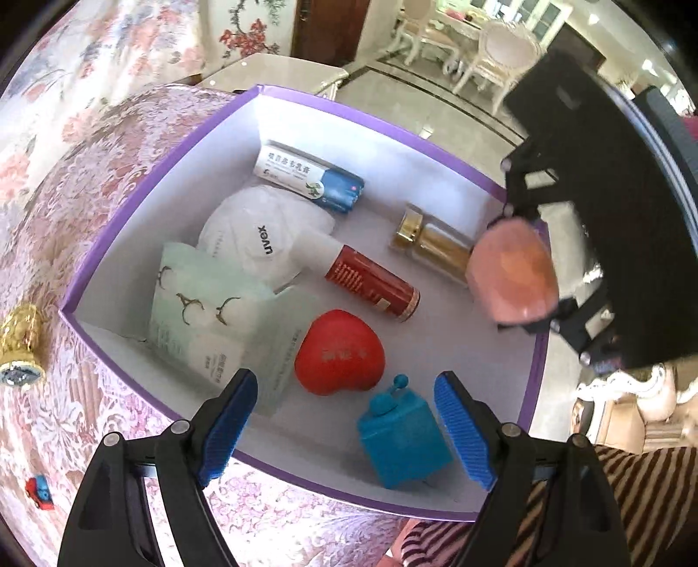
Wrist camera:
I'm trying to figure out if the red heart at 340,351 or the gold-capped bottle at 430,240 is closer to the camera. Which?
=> The red heart
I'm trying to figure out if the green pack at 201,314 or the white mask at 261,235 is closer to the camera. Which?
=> The green pack
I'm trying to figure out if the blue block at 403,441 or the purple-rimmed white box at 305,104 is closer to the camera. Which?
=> The blue block
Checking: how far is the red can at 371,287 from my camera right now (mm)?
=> Approximately 230 mm
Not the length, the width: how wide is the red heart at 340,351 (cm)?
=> Approximately 6.9 cm
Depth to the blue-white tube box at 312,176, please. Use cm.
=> Approximately 26.0 cm
